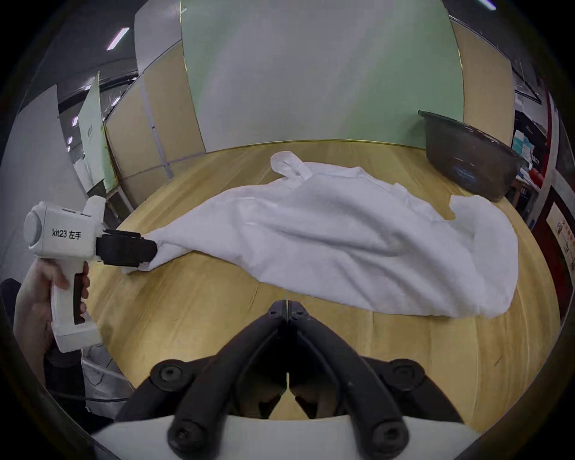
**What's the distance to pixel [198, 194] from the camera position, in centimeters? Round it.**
about 38 cm

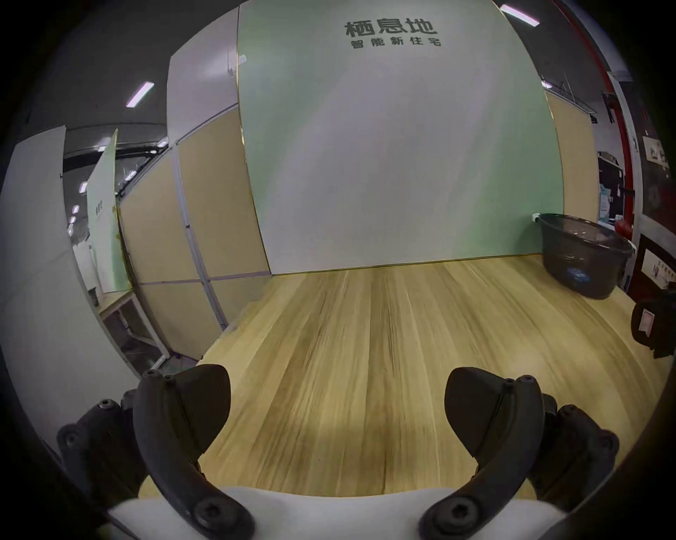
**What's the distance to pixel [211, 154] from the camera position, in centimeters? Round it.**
about 58 cm

